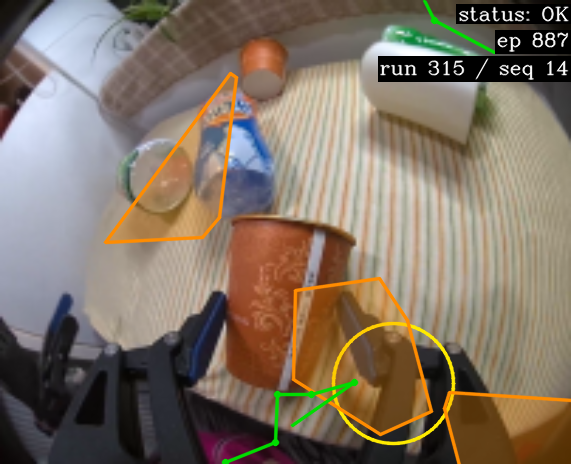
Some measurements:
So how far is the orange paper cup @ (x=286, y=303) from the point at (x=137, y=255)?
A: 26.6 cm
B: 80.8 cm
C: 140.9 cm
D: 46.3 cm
A
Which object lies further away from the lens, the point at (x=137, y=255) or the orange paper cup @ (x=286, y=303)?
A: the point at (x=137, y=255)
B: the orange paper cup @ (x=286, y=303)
A
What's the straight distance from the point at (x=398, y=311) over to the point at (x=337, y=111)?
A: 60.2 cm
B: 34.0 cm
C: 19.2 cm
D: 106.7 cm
C
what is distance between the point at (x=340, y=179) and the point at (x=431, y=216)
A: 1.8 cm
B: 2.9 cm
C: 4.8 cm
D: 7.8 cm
D
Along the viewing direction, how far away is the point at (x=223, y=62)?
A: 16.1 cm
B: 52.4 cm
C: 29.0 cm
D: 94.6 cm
C
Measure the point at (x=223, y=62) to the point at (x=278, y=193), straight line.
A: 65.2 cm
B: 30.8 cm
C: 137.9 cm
B
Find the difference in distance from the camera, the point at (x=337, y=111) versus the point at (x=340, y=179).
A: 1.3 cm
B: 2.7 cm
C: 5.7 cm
B
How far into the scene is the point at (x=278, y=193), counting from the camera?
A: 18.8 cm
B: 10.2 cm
A
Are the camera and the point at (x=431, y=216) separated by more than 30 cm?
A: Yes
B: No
B
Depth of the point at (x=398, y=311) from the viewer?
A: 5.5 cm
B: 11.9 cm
B
